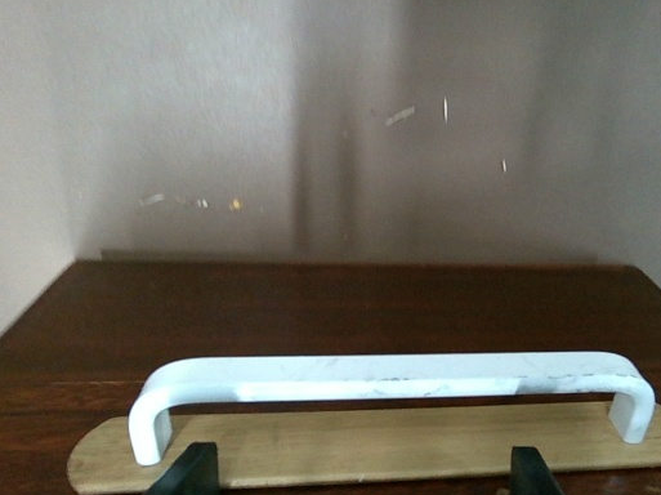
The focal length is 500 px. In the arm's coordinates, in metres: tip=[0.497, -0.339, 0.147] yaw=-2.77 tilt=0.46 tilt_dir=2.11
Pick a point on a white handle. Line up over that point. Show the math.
White handle: pixel (367, 377)
Spot straight below the gripper: (364, 458)
Error right in the image ≈ 0.003 m
Error up in the image ≈ 0.032 m
Image right, in the arm's axes = (cos(yaw), sin(yaw)) = (cos(-2.77), sin(-2.77)) = (-0.932, -0.363)
Image up, in the arm's axes = (-sin(yaw), cos(yaw)) = (0.363, -0.932)
Move = error right × image right + error up × image up = 0.003 × (-0.932, -0.363) + 0.032 × (0.363, -0.932) = (0.009, -0.031) m
Goal = tip + move = (0.497, -0.339) + (0.009, -0.031) = (0.506, -0.370) m
Length of the move = √(0.009² + (-0.031)²) = 0.032 m
Lined up to begin with (within 0.02 m)? 0.032 ≥ 0.02, so no
